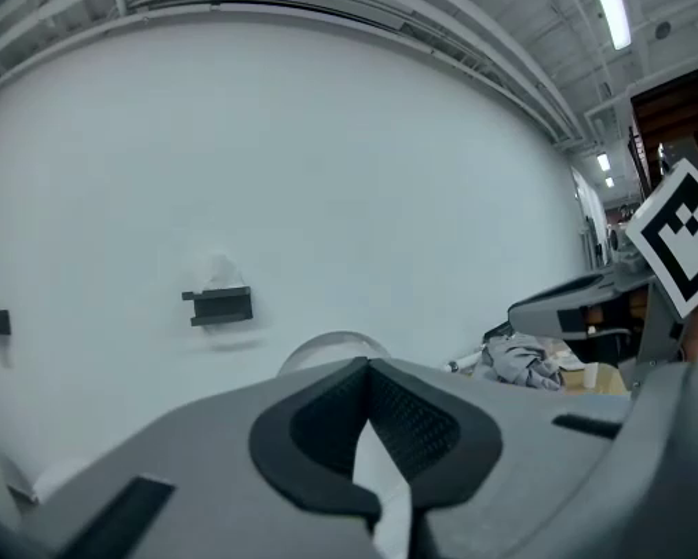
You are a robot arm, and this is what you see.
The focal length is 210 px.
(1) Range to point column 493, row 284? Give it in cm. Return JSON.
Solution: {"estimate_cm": 96.6}
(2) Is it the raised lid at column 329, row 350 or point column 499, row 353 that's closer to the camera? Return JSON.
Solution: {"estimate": "raised lid at column 329, row 350"}
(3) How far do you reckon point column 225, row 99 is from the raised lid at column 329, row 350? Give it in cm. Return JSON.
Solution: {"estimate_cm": 94.0}
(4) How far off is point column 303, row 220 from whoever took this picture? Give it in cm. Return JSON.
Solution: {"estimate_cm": 65.8}
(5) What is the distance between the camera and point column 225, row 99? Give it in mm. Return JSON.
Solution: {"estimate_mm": 561}
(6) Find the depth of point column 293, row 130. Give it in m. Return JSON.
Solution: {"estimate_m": 0.651}
